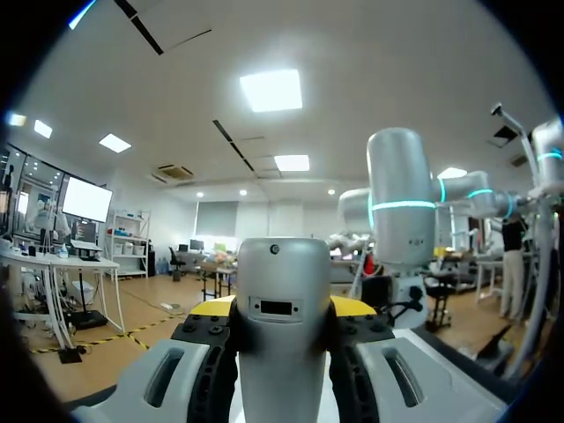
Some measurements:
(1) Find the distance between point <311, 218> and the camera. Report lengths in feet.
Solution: 16.9 ft
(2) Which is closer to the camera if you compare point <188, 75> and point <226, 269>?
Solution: point <188, 75>
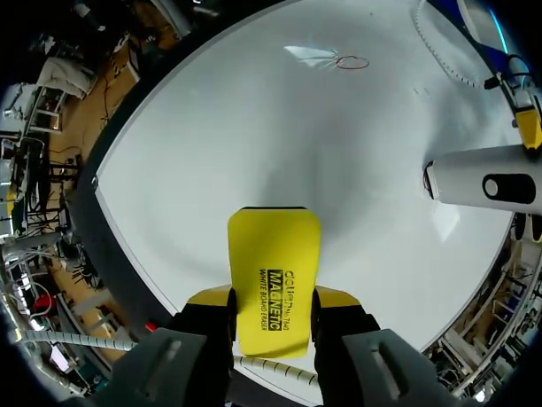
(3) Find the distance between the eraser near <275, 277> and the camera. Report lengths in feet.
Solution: 0.3 ft
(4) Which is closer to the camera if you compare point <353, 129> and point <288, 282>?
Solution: point <288, 282>
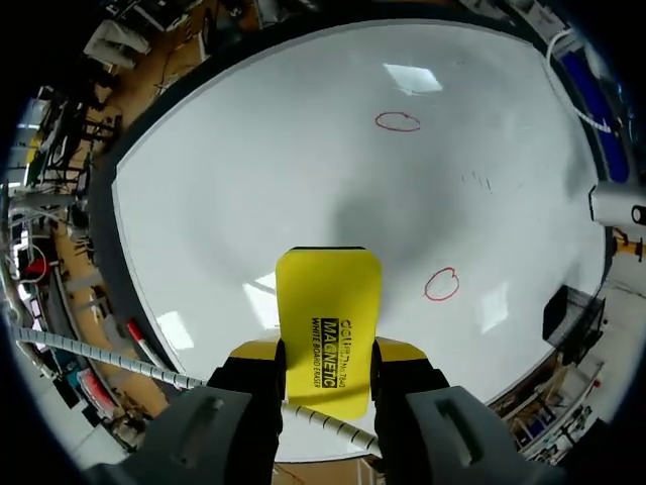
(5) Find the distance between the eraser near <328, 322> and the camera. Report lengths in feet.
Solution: 0.3 ft
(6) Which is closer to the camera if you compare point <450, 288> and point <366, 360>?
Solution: point <366, 360>
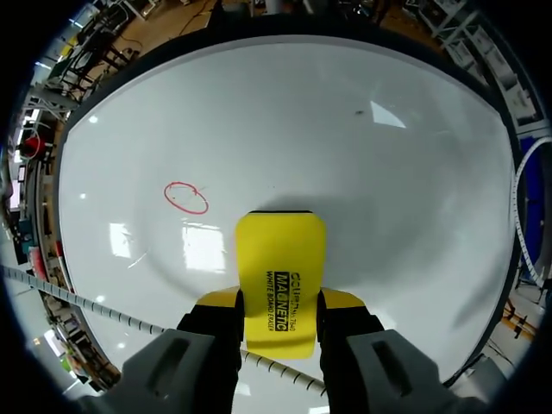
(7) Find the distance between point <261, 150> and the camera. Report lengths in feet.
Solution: 0.4 ft
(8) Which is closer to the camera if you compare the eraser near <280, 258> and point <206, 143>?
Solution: the eraser near <280, 258>
